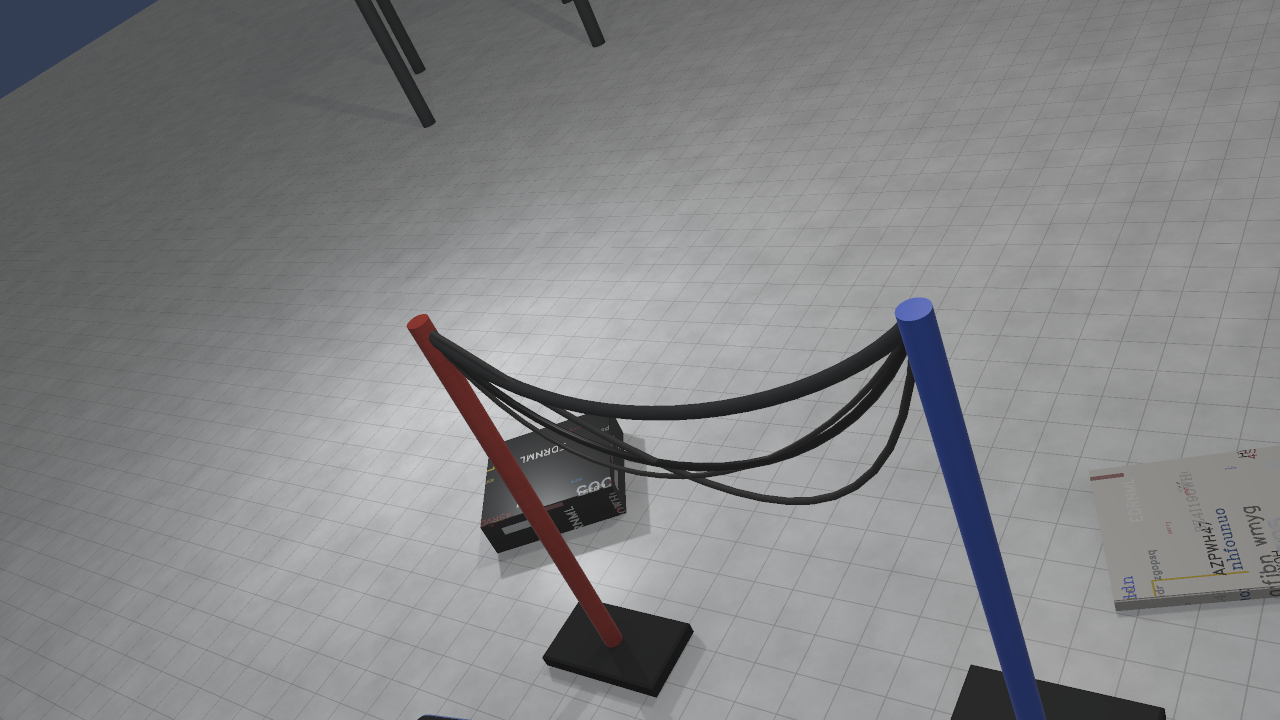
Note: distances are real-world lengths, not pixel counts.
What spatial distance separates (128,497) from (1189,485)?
128.4cm

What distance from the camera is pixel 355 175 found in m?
2.125

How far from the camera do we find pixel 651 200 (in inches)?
61.64

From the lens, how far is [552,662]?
3.068 feet

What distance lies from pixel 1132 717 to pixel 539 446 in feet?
2.036

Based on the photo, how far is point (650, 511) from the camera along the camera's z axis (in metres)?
1.053

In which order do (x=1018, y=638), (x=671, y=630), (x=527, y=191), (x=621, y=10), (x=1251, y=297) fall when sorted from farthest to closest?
1. (x=621, y=10)
2. (x=527, y=191)
3. (x=1251, y=297)
4. (x=671, y=630)
5. (x=1018, y=638)

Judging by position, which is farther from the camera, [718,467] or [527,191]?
[527,191]

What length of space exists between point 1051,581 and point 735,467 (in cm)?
32.2

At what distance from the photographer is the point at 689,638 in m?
0.909

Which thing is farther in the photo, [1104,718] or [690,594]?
[690,594]

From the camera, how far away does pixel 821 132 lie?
1.532m

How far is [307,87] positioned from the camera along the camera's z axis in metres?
2.783

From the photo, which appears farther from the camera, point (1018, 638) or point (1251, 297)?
point (1251, 297)

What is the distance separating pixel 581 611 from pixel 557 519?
0.411 feet

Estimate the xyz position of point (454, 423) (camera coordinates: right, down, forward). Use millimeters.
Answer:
(-224, 77, 1304)

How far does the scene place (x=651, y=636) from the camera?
910 millimetres

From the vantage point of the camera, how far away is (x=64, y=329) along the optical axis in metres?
2.065

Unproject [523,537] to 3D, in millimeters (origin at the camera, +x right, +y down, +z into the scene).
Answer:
(-116, 177, 1076)

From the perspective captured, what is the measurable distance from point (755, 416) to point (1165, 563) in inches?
16.66

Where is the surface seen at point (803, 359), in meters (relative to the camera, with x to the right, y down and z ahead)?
(0.173, -0.001, 1.147)

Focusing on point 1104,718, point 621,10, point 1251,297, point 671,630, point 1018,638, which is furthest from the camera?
point 621,10

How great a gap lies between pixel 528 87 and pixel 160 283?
0.802 metres
